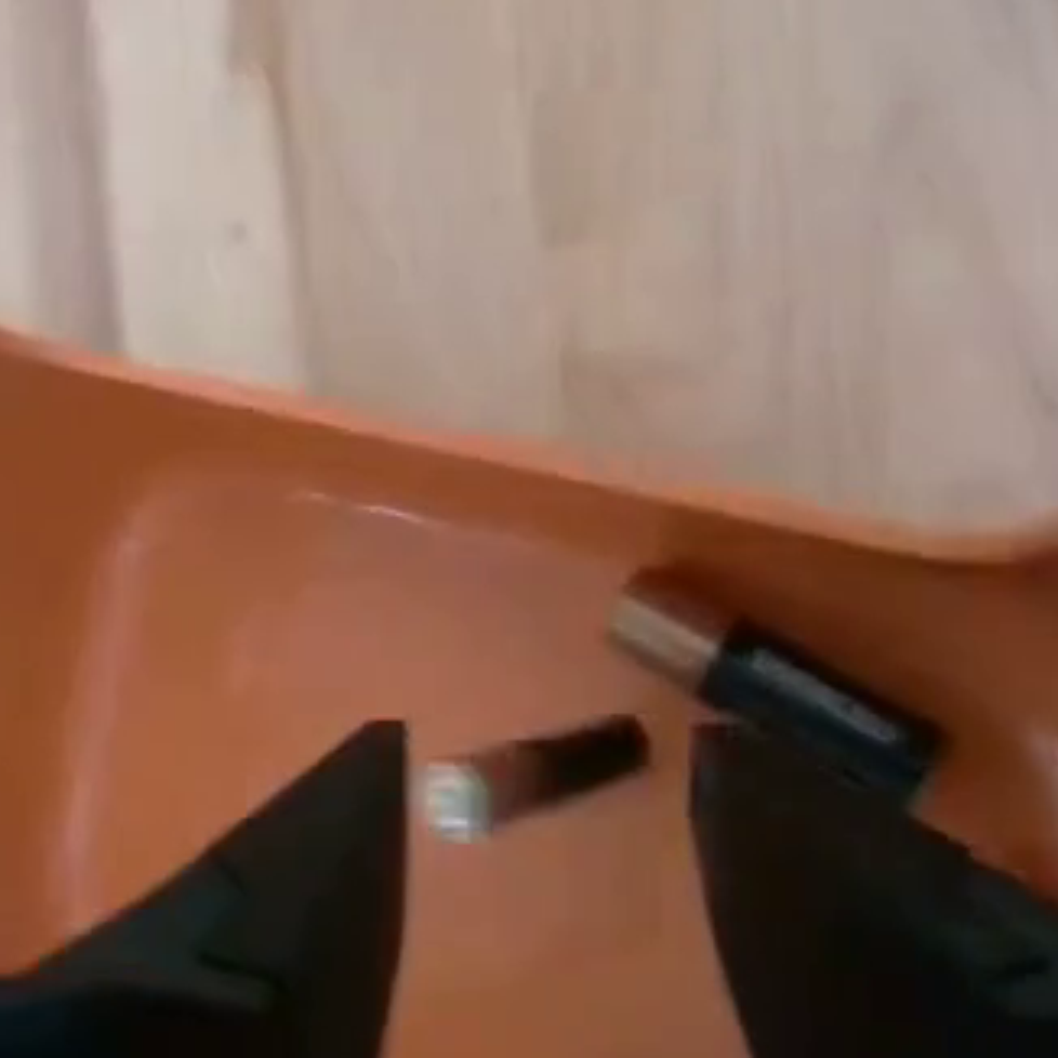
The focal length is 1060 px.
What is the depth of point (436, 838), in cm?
18.4
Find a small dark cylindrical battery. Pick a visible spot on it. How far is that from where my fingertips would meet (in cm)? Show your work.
Where the fingertips would meet: at (560, 755), depth ≈ 10.9 cm
Small dark cylindrical battery: at (748, 670), depth ≈ 14.9 cm
Forward = object depth - fingertip depth = 14.9 - 10.9 = 4.0 cm
Right of the fingertips ≈ 3.1 cm
Down from the fingertips ≈ -0.5 cm
Straight-line distance = √(forward² + right² + down²) = √(4.0² + 3.1² + (-0.5)²) = 5.1 cm
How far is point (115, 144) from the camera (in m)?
0.223
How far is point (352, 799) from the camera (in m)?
0.083
